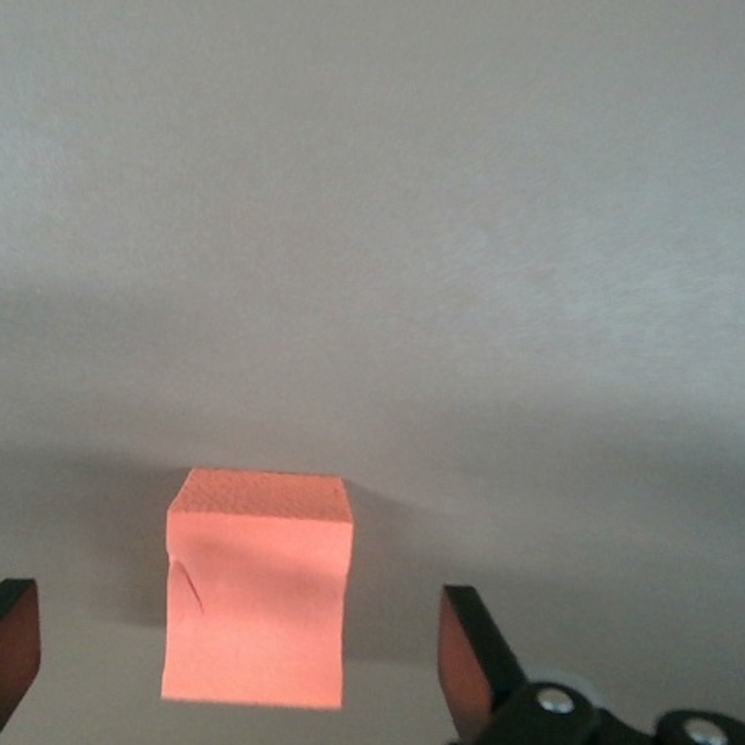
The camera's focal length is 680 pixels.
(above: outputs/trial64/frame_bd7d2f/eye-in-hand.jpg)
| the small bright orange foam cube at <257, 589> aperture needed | 5.6 cm |
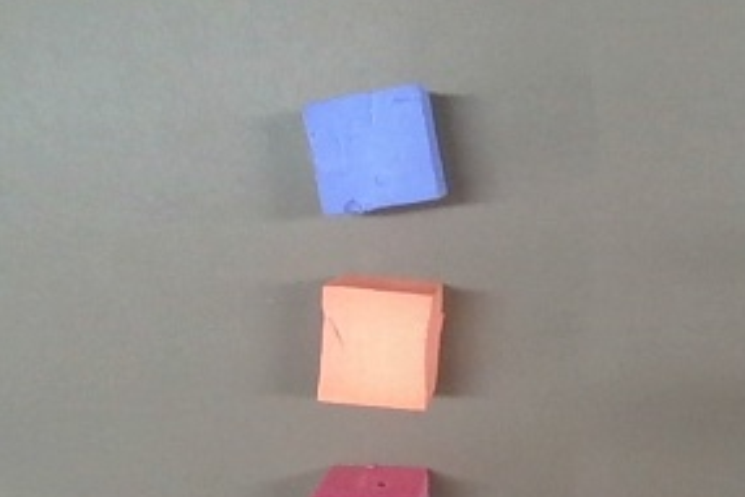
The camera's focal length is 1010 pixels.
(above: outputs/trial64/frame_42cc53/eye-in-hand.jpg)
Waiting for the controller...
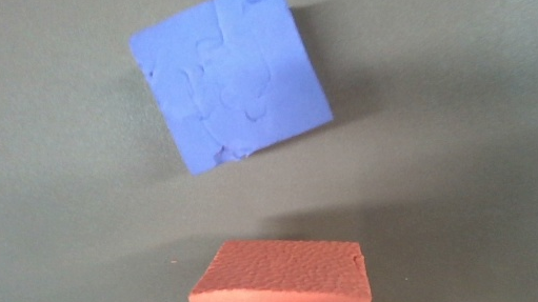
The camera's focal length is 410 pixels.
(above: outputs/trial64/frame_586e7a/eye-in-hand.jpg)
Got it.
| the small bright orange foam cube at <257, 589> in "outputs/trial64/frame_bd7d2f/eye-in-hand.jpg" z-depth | 21.3 cm |
